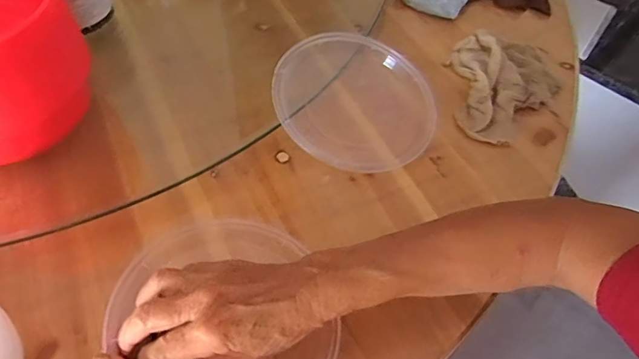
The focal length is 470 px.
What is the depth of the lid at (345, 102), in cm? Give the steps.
Edges: (272, 102), (435, 103)
Actual size ≈ 17.2 cm
Size in the image = √((435 - 272)² + (103 - 102)²) = 163 px
Distance = focal length · actual size / size in the image = 470 · 17.2 / 163 = 49.6 cm
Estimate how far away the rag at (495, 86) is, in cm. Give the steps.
Edges: (459, 127), (539, 49)
Actual size ≈ 12.5 cm
Size in the image = √((539 - 459)² + (127 - 49)²) = 112 px
Distance = focal length · actual size / size in the image = 470 · 12.5 / 112 = 52.5 cm
